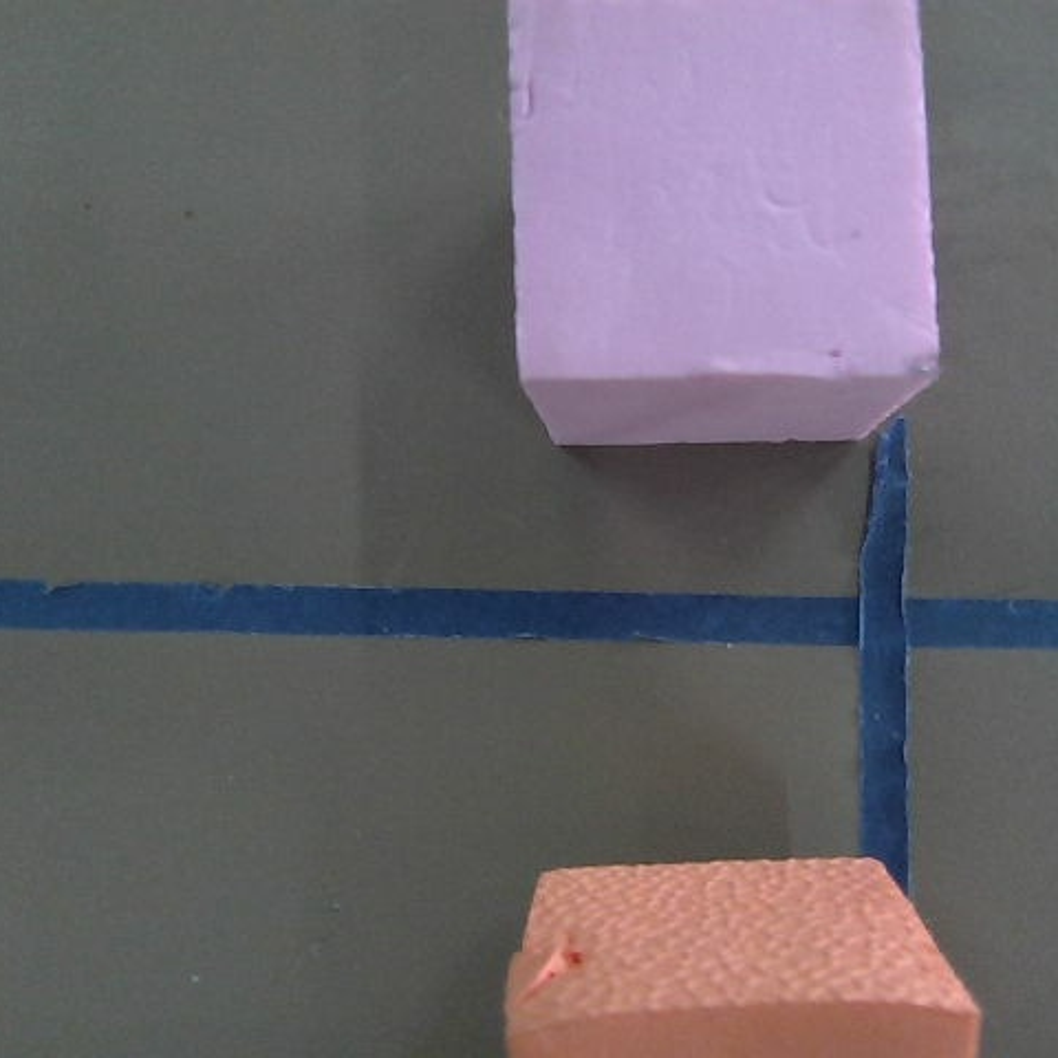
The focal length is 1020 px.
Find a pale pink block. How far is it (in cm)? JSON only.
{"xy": [757, 957], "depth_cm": 13.8}
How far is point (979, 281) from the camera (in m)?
0.212
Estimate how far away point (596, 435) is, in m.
0.197
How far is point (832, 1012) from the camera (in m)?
0.128
